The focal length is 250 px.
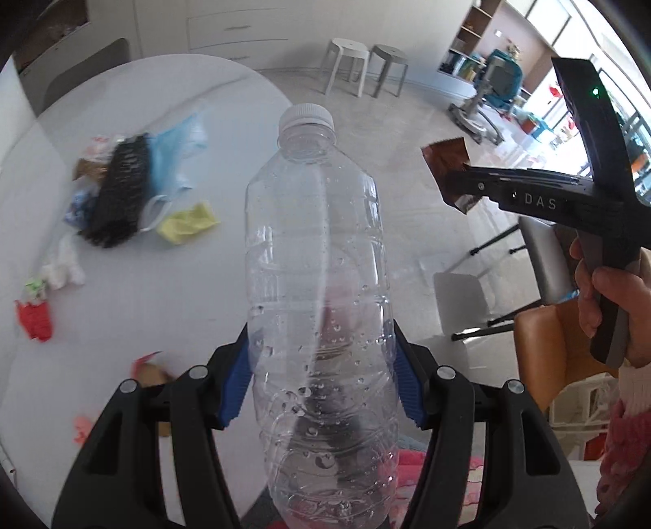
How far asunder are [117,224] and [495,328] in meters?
1.199

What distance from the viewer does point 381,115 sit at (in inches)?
63.99

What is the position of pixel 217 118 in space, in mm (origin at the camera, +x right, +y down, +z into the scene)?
(-171, -243, 336)

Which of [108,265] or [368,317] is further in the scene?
[108,265]

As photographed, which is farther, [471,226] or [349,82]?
[349,82]

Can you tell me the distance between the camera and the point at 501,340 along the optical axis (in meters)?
1.160

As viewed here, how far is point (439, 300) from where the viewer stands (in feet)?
3.807

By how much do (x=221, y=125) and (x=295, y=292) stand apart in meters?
0.367

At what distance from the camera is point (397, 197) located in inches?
52.41

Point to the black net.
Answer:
(118,191)

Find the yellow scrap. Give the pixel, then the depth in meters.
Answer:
(187, 222), 0.242 meters

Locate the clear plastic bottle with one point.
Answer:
(317,261)

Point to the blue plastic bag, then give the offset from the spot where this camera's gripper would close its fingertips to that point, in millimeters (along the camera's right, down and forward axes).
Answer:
(179, 147), offset (-158, -167, 94)

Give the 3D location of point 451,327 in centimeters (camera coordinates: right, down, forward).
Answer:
(66.9, 31.7, 112.0)

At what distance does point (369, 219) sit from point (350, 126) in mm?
1686

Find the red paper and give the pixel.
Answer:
[35,320]

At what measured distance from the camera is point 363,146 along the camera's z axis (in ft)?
4.707

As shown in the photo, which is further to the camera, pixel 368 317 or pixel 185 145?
pixel 185 145

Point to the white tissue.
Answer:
[61, 265]

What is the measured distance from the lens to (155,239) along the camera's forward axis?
0.249m

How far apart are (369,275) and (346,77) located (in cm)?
234.1

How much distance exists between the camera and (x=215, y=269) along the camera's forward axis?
0.251 metres

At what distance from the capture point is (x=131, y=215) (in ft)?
0.646
